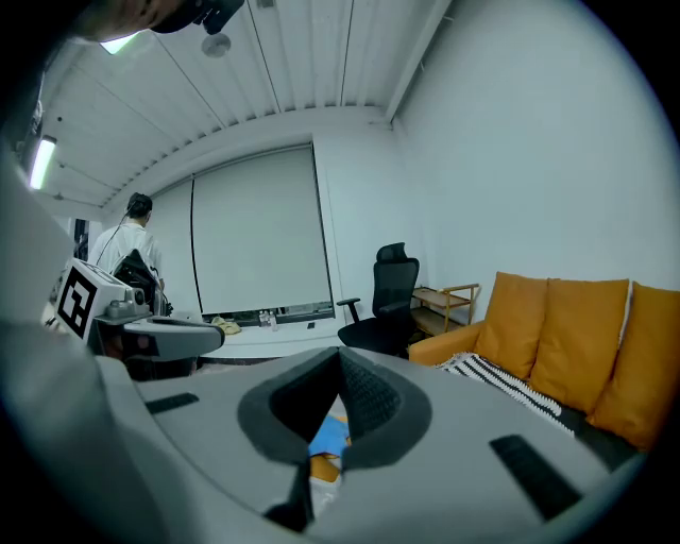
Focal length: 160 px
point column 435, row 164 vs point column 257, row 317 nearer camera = point column 435, row 164
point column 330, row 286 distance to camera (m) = 1.6
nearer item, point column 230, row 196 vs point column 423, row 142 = point column 423, row 142
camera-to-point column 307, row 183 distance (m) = 1.7
